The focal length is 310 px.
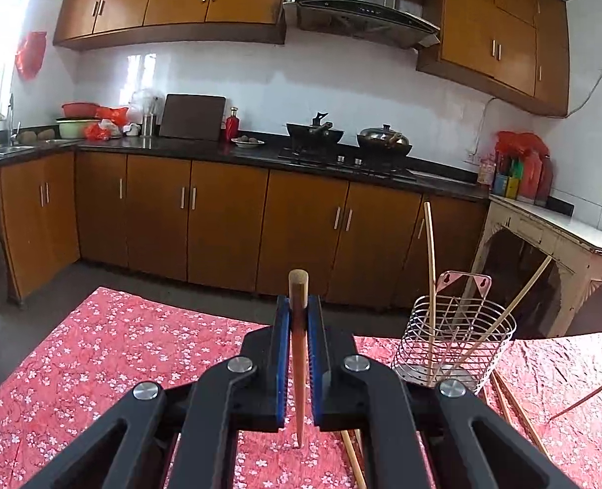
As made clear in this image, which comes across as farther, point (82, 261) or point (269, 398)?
point (82, 261)

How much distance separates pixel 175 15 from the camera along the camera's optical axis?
4.102 feet

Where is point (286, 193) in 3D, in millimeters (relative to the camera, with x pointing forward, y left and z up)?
(1427, 70, 240)

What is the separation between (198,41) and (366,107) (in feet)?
3.988

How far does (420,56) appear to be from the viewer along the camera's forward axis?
160.7 cm

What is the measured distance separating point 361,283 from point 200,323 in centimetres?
126.2

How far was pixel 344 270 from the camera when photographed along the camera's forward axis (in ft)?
5.186

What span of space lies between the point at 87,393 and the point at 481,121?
241.7cm

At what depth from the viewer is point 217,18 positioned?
1.271m

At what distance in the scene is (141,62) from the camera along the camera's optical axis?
65.77 inches

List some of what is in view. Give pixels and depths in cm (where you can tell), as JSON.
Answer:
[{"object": "desk", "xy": [111, 352], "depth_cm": 33.9}, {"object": "wire basket", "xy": [453, 347]}]

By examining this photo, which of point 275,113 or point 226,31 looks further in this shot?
point 275,113

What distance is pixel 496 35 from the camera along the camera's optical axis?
4.104 feet

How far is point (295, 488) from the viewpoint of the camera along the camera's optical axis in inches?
8.99

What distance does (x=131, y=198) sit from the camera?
143.3 centimetres

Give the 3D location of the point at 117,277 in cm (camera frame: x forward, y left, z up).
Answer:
(154.6, 106.0, -20.6)

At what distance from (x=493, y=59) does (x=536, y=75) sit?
0.385 m

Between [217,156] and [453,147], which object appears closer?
[217,156]
